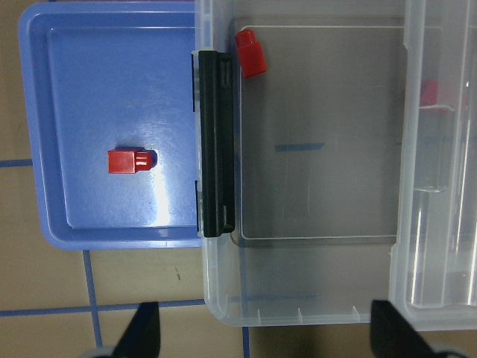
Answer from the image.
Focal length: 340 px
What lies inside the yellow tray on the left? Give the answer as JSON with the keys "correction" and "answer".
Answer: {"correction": "The tray is blue, not yellow", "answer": "a small red piece"}
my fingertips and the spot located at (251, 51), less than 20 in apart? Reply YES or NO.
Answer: YES
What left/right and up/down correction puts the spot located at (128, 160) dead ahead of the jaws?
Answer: 6.6 in left; 2.0 in up
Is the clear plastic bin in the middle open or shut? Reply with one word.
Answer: Open
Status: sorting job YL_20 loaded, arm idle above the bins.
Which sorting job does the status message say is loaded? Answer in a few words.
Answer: Job YL_20
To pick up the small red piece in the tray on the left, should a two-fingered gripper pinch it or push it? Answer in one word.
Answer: Pinch
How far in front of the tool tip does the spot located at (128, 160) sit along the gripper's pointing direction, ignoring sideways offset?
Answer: about 12.8 in
